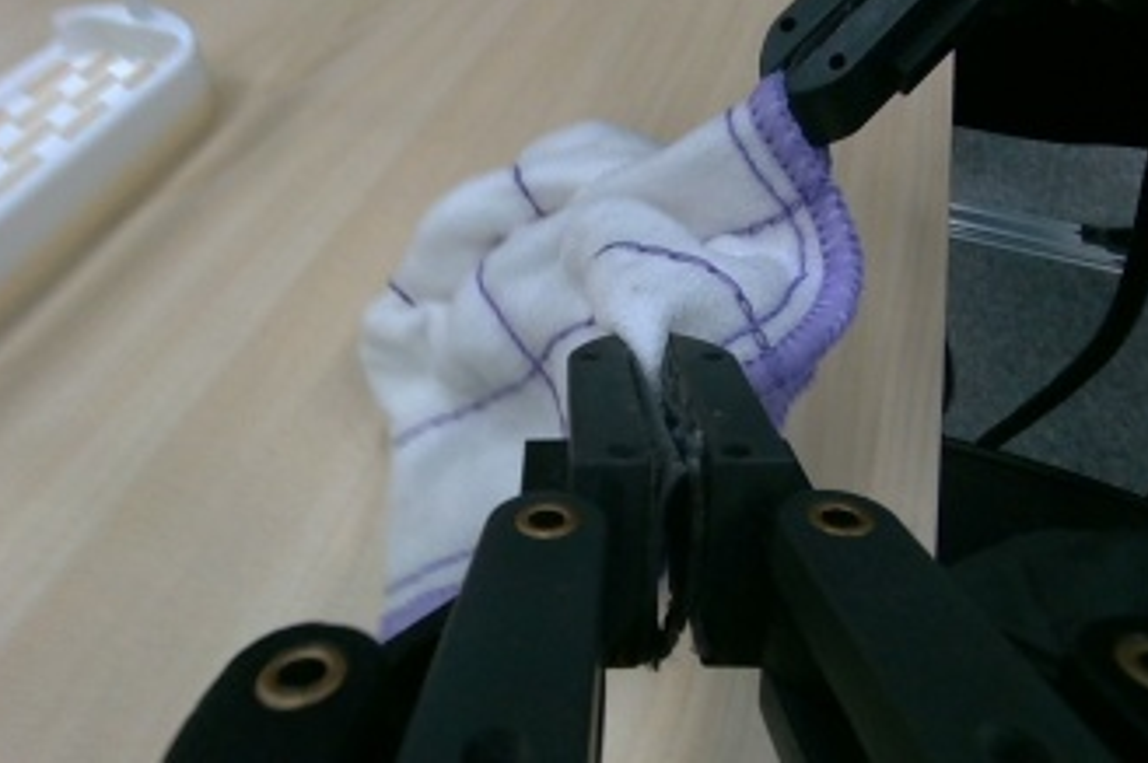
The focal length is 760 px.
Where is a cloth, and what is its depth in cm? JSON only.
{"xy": [638, 239], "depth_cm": 14.0}
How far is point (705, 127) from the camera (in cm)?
14.6
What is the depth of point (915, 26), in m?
0.137
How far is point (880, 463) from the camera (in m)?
0.194
